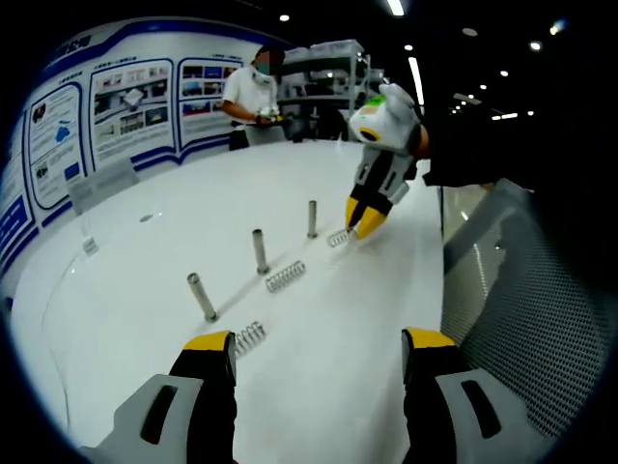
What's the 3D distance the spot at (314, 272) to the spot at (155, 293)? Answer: 21.6 cm.
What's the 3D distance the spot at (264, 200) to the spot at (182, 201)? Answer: 23.4 cm.
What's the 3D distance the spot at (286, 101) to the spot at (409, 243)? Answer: 277.1 cm.
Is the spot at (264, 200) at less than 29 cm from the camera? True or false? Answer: False.
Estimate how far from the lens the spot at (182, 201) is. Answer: 45.6 cm.
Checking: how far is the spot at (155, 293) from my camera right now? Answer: 20.2 cm.
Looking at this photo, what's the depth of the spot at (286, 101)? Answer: 231.9 cm.
